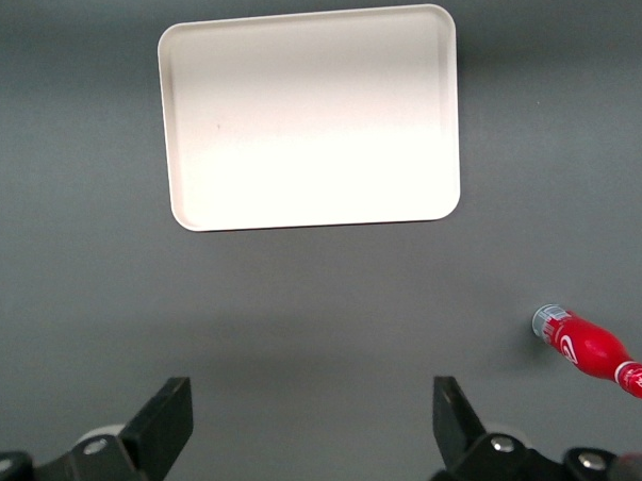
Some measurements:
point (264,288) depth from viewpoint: 55.1 centimeters
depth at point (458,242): 52.5 centimeters
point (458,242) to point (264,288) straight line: 26.2 centimeters
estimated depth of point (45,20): 54.0 centimeters
